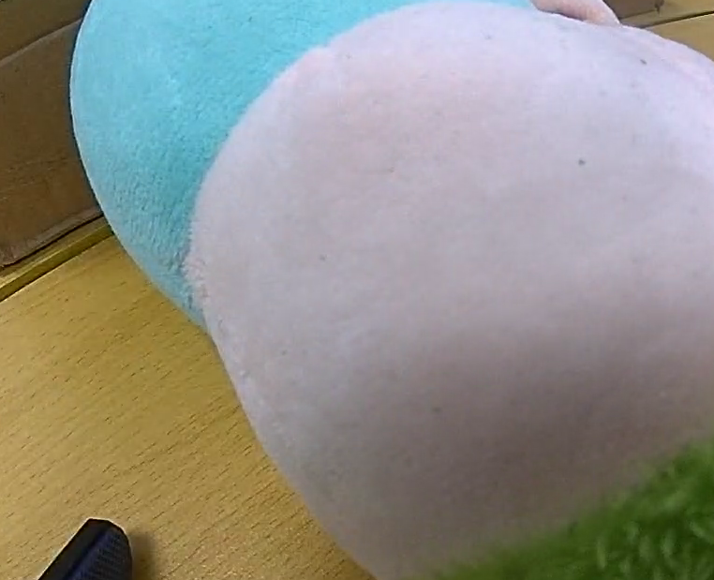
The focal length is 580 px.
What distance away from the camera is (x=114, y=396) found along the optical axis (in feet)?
0.426

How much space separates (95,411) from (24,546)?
38 millimetres

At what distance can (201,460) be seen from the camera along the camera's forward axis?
11.9 centimetres

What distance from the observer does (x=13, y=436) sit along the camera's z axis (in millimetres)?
121

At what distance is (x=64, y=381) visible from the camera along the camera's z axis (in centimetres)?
13.2

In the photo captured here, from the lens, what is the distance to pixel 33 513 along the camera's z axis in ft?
0.356

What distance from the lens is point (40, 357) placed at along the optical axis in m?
0.137

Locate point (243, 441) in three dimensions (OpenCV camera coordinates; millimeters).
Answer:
(-26, 33, 123)

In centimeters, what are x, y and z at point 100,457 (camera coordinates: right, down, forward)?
(-6.0, 3.7, 11.9)

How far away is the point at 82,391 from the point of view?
0.428ft

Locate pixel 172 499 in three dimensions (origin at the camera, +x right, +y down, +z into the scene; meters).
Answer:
(-0.040, 0.044, 0.113)

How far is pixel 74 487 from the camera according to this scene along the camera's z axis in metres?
0.114

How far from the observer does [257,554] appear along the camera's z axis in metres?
0.105
